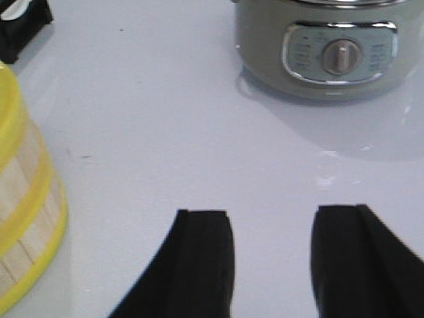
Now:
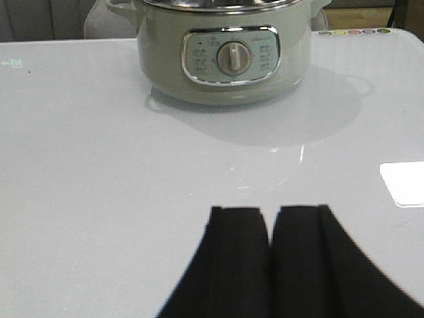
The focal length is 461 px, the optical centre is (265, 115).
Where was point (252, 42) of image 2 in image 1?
[365, 40]
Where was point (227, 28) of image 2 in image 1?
[338, 24]
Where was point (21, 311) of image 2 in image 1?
out of view
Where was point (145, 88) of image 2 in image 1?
[237, 64]
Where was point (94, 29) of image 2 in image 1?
out of view
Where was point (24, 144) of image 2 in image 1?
[116, 124]
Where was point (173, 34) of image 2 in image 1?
[275, 22]
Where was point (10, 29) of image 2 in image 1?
out of view
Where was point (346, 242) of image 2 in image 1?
on the gripper
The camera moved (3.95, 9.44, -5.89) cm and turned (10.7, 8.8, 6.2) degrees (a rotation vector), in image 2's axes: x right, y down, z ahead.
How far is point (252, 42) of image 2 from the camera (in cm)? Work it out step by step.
In image 1: (365, 40)
Lens distortion: small
Without the rotation = (365, 40) rotated by (-10.7, -8.8, -6.2) degrees = (288, 121)
Disparity in y = 121 − 42 = 79 px
Pixels from centre = 121 − 115 = 6 px
Depth = (focal length × move down − pixels from centre × move ahead) ÷ disparity = (461 × 9.44 − 6 × (-5.89)) ÷ 79 = (4351.84 − (-35.34)) ÷ 79 = 4387.18 ÷ 79 = 55.5 cm
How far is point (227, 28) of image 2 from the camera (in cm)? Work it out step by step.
In image 1: (338, 24)
Lens distortion: small
Without the rotation = (338, 24) rotated by (-10.7, -8.8, -6.2) degrees = (260, 108)
Disparity in y = 108 − 28 = 80 px
Pixels from centre = 108 − 115 = -7 px
Depth = (focal length × move down − pixels from centre × move ahead) ÷ disparity = (461 × 9.44 − (-7) × (-5.89)) ÷ 80 = (4351.84 − 41.23) ÷ 80 = 4310.61 ÷ 80 = 53.9 cm
